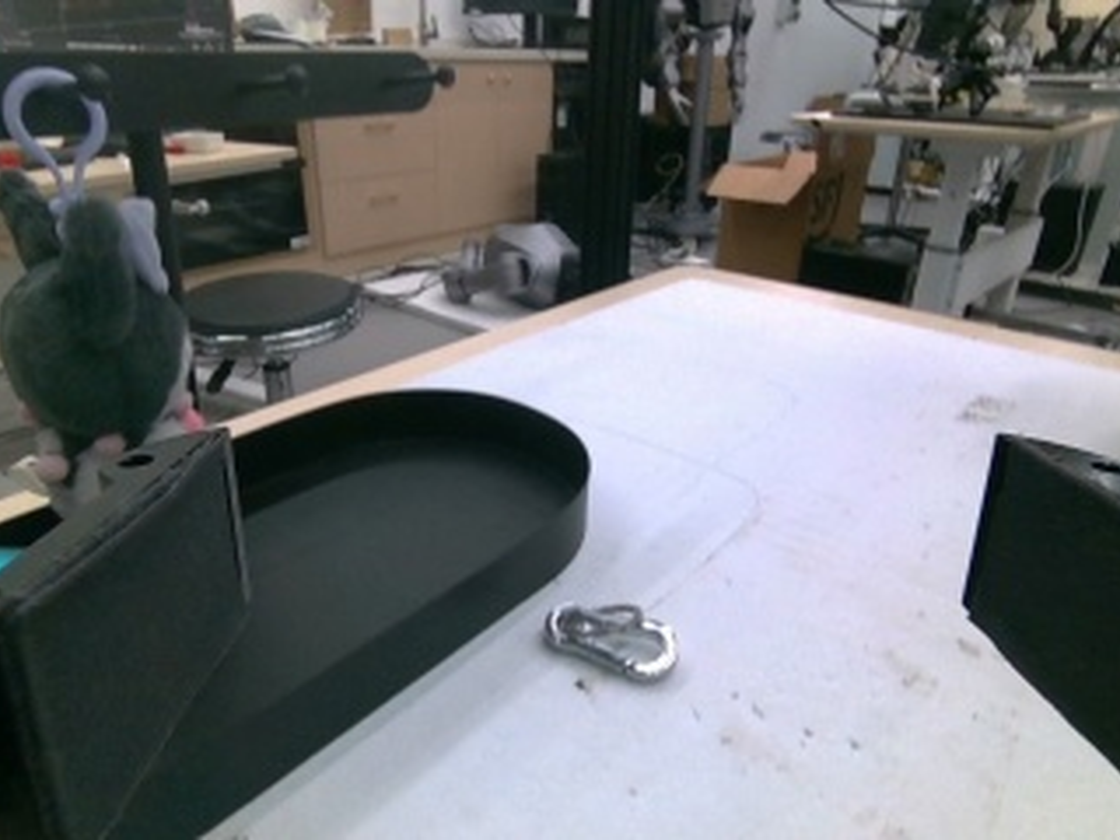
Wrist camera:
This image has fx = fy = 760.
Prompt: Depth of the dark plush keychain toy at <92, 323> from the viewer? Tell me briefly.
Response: Its depth is about 22.8 centimeters.

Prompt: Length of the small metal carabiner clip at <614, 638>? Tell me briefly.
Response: That's around 4.8 centimeters.

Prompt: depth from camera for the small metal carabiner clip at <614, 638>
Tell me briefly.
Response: 27.3 centimeters or so.

